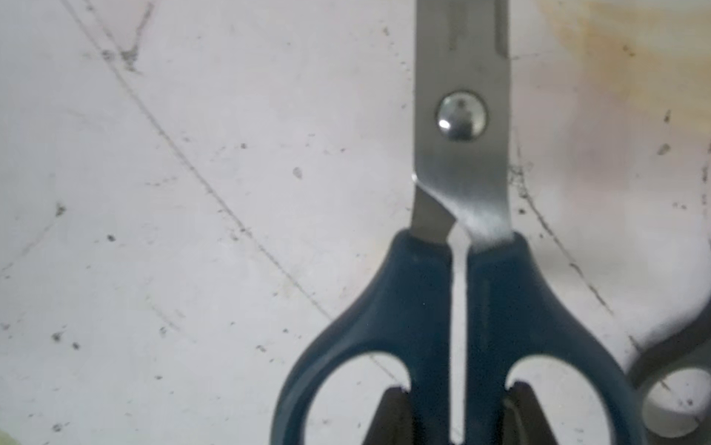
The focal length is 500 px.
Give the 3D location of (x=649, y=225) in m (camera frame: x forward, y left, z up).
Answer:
(0.123, -0.078, -0.001)

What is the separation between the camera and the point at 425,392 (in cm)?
8.1

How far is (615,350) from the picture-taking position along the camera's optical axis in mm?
140

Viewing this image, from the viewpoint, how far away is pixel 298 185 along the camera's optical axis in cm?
14.6

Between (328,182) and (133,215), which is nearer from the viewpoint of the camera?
(328,182)

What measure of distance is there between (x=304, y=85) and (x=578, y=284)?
0.091 metres

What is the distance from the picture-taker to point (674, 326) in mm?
132

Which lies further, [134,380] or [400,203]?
[134,380]

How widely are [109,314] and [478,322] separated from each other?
14.0cm

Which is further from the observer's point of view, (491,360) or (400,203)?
(400,203)

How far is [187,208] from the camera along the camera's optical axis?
159 mm

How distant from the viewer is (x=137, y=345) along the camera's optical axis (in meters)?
0.184

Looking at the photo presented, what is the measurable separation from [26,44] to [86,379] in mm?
102

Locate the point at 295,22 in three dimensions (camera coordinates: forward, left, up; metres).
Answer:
(0.128, 0.015, 0.048)

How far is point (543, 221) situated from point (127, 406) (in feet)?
0.491

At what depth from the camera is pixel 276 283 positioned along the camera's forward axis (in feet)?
0.528

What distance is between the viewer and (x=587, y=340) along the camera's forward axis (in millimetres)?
79
